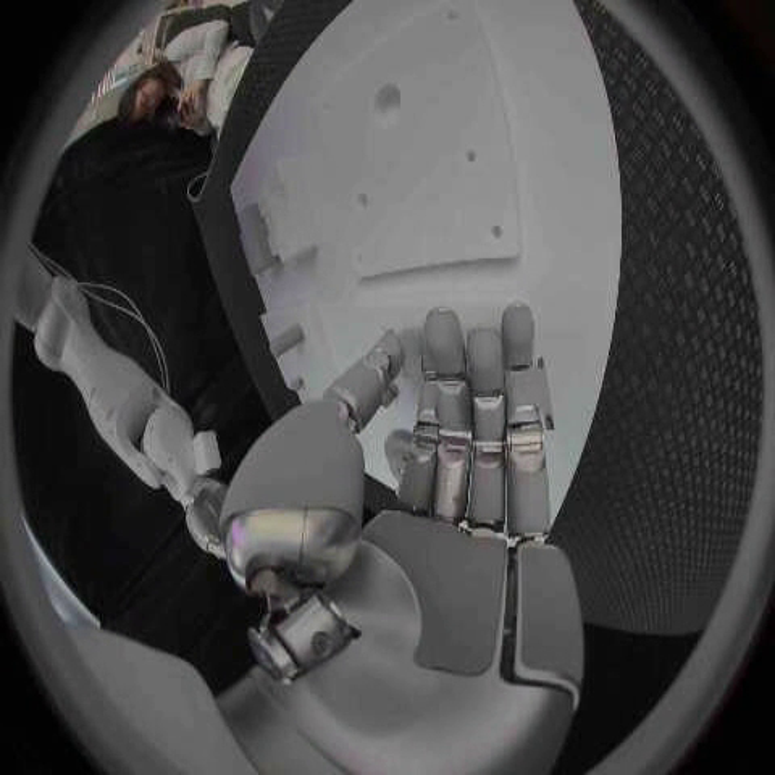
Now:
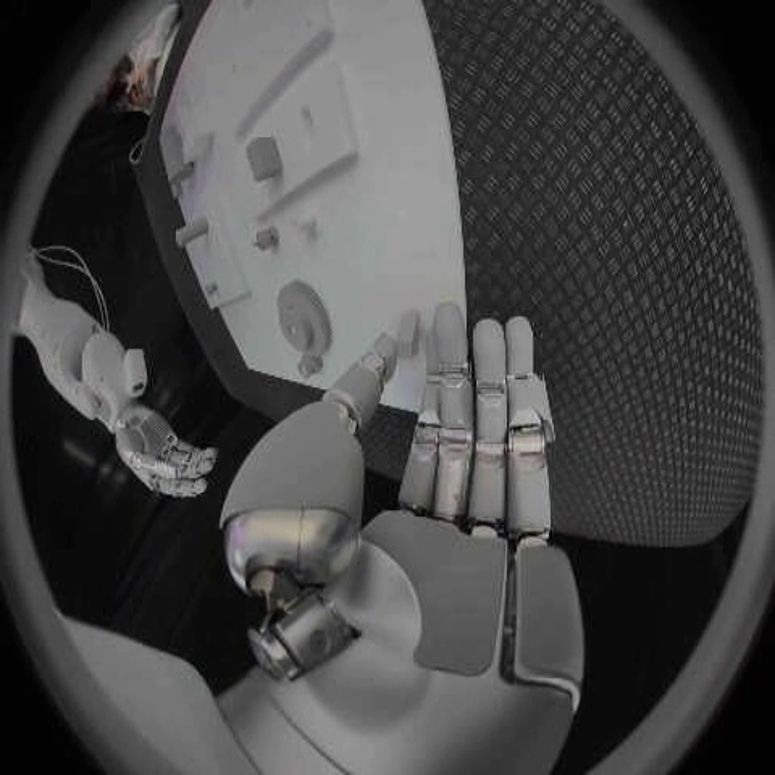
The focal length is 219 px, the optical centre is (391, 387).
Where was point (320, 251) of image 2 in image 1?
hidden
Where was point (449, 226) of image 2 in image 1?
[567, 465]
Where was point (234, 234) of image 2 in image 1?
[336, 356]
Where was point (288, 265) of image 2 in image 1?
[403, 418]
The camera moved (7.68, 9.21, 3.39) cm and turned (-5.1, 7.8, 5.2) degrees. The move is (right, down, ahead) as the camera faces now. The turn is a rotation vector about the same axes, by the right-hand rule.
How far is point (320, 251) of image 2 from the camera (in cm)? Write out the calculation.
Match in image 1: hidden, so can't triangulate
Depth by eye ~ 15.0 cm
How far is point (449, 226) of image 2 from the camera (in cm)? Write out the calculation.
Match in image 1: (567, 465)
Lens distortion: too large to triangulate
Depth by eye ~ 10.6 cm
